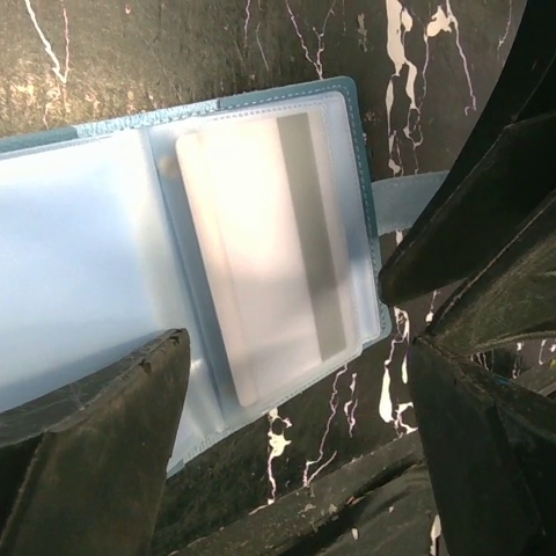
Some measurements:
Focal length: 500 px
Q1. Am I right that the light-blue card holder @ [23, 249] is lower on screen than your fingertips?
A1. no

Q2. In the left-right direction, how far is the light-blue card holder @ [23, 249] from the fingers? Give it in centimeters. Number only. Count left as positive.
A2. 6.2

